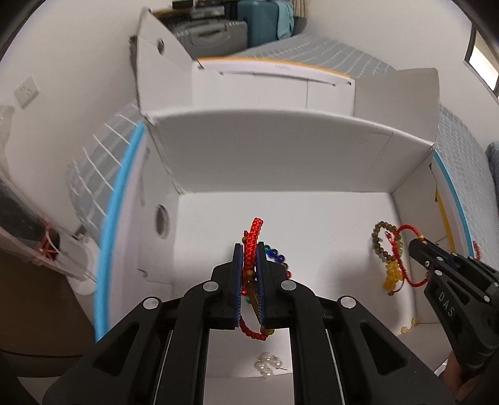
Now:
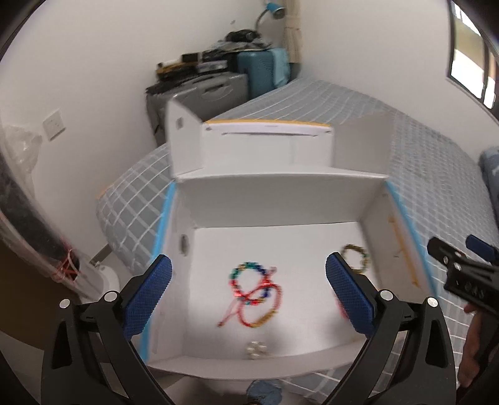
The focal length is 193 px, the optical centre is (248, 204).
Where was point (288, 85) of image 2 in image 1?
[293, 38]
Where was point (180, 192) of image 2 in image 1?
[153, 138]
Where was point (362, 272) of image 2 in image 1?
[395, 258]
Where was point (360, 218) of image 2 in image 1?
[393, 190]
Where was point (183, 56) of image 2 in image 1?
[174, 3]
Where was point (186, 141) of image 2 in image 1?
[168, 73]
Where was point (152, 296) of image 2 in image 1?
on the gripper
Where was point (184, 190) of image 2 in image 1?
[160, 135]
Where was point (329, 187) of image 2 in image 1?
[374, 144]
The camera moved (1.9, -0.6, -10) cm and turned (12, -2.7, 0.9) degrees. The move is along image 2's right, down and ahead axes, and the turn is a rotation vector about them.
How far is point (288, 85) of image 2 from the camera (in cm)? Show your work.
In image 1: (293, 38)
Lens distortion: too large to triangulate
Depth ≈ 92.8 cm
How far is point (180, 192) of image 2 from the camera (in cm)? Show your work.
In image 1: (153, 138)
Lens distortion: too large to triangulate
Depth ≈ 25.6 cm
